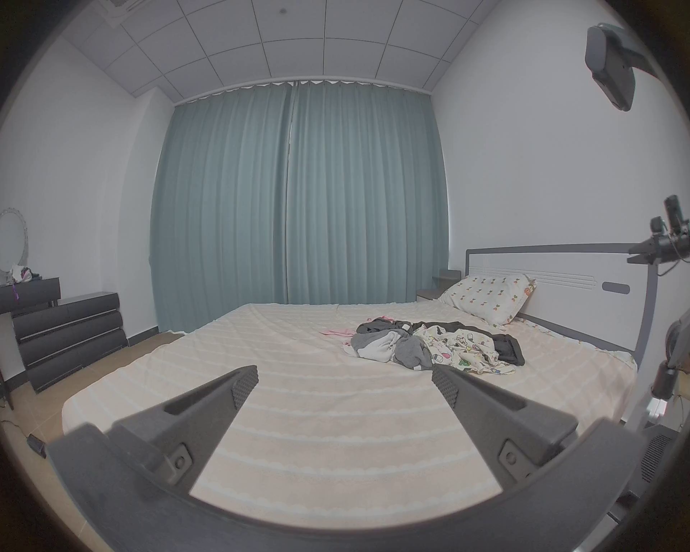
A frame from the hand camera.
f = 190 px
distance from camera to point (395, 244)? Roughly 1.79 metres from the viewpoint.
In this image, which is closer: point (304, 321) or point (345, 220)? Going with point (304, 321).
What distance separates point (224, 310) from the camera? Close to 1.69 metres.
